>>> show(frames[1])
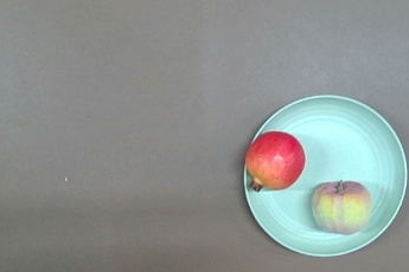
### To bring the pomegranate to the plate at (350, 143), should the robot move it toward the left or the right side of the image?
Right

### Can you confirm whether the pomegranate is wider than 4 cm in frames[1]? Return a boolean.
True

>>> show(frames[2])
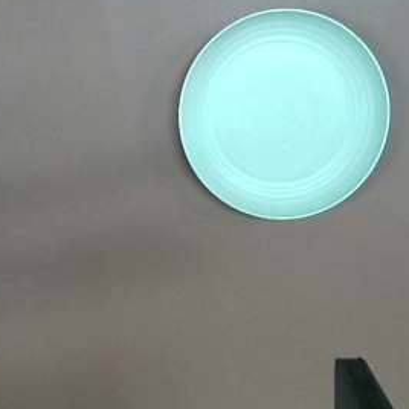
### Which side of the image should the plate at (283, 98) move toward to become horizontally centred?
Left

